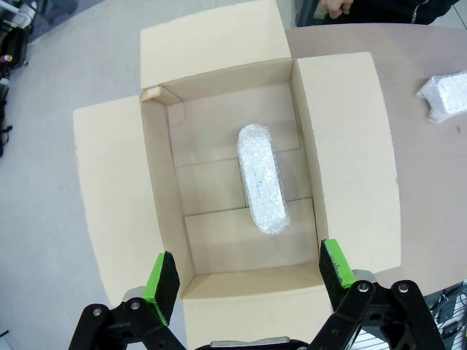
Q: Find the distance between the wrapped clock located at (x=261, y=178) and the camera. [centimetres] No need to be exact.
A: 39 cm
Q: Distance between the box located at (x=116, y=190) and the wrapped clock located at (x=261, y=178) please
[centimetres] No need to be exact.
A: 23 cm
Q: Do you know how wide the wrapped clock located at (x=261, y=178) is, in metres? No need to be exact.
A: 0.05 m
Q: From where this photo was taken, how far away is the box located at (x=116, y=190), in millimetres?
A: 390 mm
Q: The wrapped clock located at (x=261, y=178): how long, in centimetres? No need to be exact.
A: 18 cm
